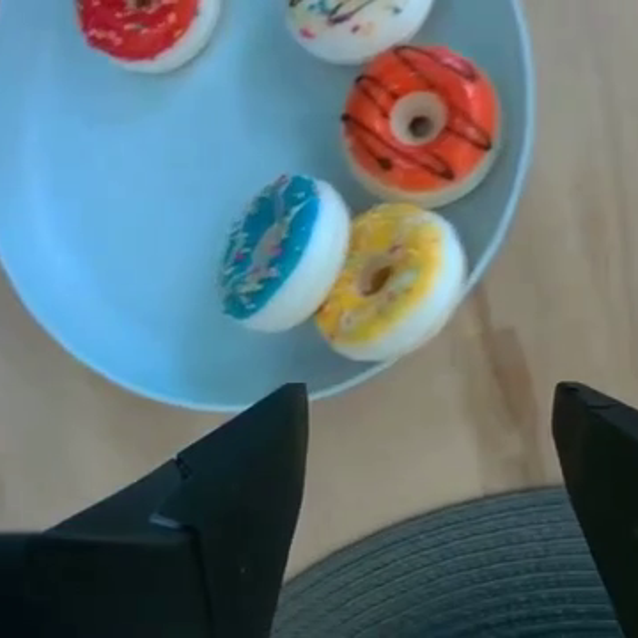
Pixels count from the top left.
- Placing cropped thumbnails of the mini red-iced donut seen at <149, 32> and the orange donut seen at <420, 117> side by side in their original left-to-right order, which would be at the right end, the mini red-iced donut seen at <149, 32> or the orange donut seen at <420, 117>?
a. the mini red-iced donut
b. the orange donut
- b
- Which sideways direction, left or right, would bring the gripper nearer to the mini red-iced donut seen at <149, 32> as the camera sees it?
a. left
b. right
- a
